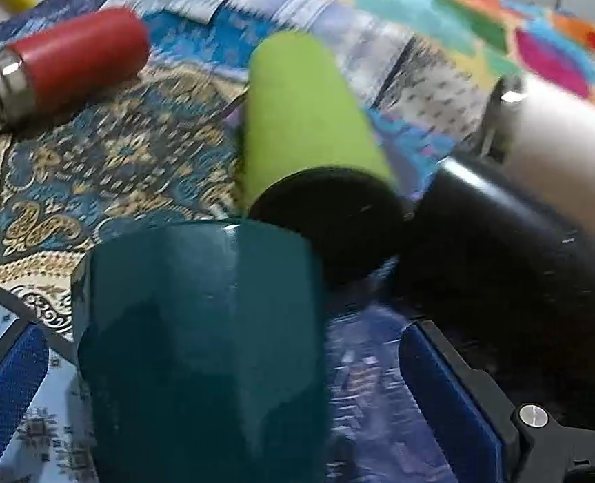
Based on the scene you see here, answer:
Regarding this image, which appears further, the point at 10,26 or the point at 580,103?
the point at 10,26

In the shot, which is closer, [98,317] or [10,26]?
[98,317]

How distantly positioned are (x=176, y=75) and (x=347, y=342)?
23.7 cm

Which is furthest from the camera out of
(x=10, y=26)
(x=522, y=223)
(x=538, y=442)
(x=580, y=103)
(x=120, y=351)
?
(x=10, y=26)

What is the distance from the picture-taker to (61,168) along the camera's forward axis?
213mm

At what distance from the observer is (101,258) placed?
0.094m

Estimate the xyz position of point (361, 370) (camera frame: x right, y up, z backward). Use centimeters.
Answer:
(2.6, -5.1, -16.3)

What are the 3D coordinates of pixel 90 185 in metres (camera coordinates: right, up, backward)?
(-0.110, 0.029, -0.208)

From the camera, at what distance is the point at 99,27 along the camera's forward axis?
0.806ft

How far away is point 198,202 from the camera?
0.682ft

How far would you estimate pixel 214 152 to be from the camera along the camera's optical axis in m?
0.237

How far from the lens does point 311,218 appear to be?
157 mm

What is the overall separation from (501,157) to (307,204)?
129 mm

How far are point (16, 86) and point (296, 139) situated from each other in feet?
0.584

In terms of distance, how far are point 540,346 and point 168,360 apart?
0.496ft

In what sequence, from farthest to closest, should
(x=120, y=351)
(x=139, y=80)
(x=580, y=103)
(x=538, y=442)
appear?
(x=139, y=80) > (x=580, y=103) > (x=120, y=351) > (x=538, y=442)

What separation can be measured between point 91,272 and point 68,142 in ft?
0.569

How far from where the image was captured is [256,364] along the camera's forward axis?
89mm

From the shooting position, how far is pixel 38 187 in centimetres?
19.9

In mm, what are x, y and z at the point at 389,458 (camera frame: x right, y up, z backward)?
(36, -78, -139)

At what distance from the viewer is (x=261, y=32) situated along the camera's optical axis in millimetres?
465

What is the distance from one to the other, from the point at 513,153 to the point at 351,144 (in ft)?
0.353

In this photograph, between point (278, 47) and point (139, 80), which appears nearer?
point (278, 47)
